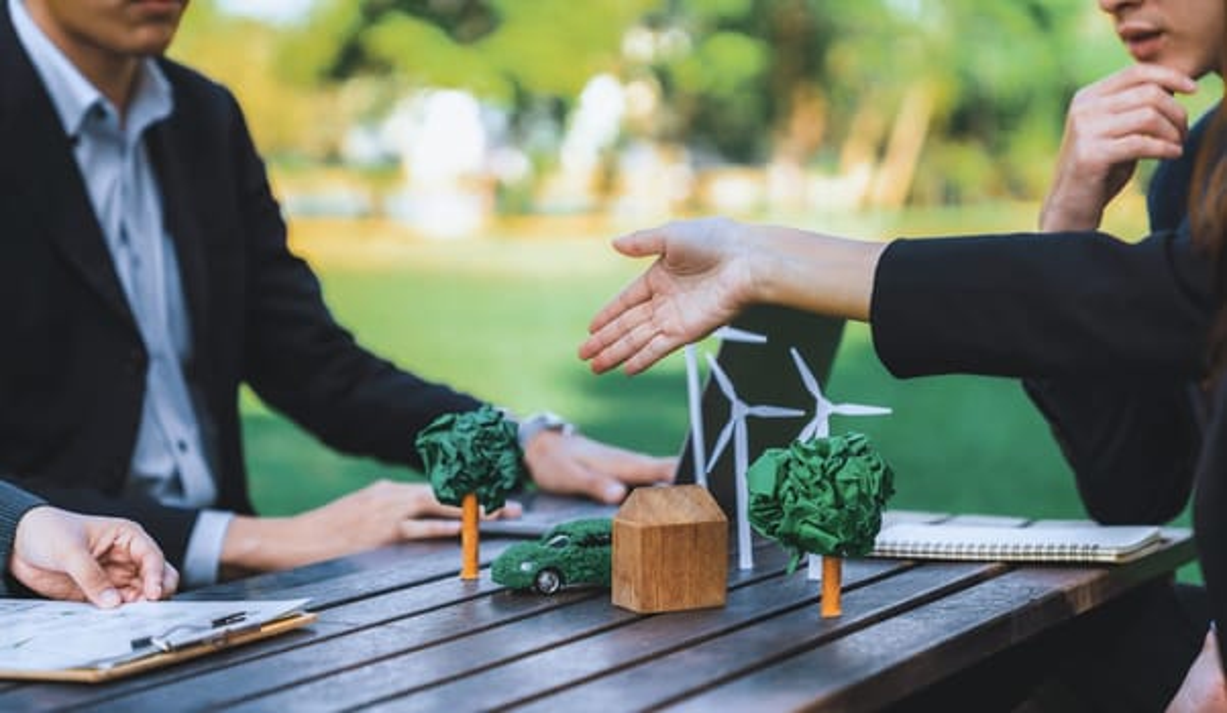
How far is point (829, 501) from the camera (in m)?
1.834
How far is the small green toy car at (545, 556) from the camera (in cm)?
201.4
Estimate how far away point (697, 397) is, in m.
2.391
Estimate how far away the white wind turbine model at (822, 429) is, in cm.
217.0
